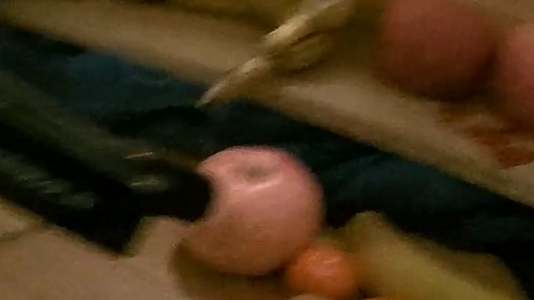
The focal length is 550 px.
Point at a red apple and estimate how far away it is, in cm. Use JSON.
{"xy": [263, 216], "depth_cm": 23.8}
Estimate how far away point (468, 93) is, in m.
0.29
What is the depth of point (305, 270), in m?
0.24
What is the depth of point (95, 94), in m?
0.34
